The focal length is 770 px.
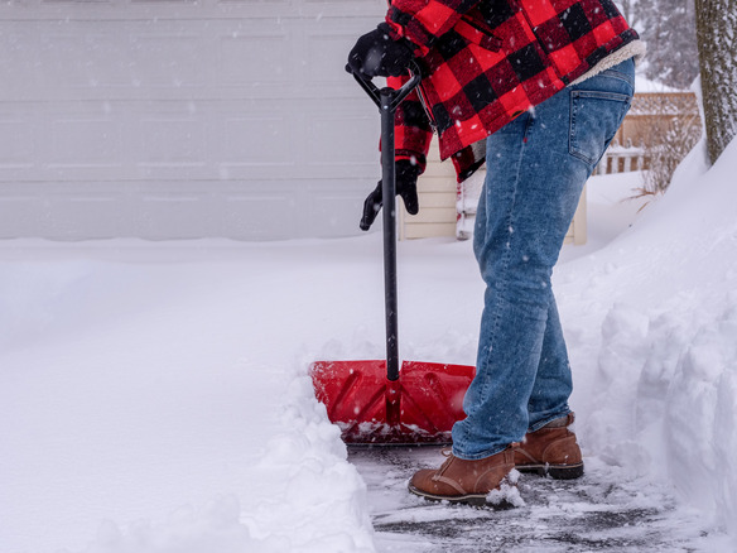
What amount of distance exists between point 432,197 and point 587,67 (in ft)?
14.8

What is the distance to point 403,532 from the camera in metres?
1.85

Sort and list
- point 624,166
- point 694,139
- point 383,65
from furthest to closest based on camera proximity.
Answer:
1. point 624,166
2. point 694,139
3. point 383,65

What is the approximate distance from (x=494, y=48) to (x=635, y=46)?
34 cm

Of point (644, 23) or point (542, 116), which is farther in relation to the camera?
point (644, 23)

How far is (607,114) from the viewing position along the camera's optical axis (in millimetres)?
1910

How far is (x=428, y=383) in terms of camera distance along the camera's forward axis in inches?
94.1

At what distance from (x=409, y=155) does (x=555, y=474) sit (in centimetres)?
101

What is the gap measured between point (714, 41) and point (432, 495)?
3.30m

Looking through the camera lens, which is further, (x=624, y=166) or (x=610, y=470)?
(x=624, y=166)

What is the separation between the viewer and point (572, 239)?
19.6 feet

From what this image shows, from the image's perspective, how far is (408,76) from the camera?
7.18 ft

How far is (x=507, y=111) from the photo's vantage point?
6.00ft

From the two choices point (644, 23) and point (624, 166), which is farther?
point (644, 23)

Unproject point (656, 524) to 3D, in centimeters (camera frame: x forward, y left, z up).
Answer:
(187, -69, -60)

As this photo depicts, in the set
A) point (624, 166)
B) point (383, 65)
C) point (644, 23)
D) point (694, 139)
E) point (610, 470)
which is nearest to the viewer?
point (383, 65)

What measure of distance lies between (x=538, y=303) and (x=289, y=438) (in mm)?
712

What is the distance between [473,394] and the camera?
6.56ft

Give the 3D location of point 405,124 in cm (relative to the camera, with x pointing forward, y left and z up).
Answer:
(229, -11, 45)

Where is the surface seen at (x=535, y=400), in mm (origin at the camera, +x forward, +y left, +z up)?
(2216, -480, -357)

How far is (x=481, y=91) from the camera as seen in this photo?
1848 millimetres

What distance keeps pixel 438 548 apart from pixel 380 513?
26 cm

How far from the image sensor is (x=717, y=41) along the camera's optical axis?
4.17m
